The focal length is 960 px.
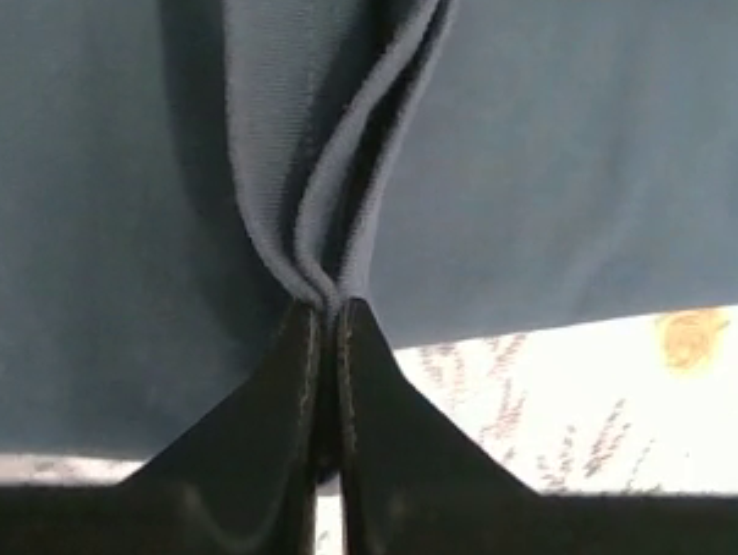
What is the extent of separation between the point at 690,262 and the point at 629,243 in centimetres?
2.3

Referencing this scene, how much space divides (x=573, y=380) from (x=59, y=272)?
0.145m

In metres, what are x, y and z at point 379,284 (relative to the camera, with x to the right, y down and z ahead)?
(0.002, 0.001, 0.228)

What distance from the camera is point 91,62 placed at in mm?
177

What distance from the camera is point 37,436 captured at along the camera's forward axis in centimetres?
18.6

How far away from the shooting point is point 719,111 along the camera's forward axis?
0.262m

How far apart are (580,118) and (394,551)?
0.720 feet

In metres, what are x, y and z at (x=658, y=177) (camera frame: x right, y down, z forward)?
(0.078, -0.027, 0.259)

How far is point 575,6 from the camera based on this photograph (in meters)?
0.234

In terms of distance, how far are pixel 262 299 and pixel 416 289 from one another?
5.0 cm

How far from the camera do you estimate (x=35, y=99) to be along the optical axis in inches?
6.88

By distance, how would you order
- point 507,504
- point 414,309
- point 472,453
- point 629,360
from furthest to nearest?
point 629,360, point 414,309, point 472,453, point 507,504

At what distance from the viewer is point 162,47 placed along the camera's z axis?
0.592ft

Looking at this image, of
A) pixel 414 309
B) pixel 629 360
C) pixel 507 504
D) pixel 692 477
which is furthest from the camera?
pixel 692 477

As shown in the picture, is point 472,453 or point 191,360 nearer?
point 472,453

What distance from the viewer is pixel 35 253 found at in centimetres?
18.0

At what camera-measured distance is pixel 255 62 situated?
15.6cm

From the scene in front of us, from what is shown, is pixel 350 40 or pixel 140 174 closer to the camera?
pixel 350 40

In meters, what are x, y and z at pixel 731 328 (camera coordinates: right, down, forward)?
(0.106, 0.015, 0.287)

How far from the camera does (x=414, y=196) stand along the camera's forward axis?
0.228 meters

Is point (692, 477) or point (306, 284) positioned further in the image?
point (692, 477)

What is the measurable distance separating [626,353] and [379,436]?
19.4cm

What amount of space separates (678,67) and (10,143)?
0.557 feet
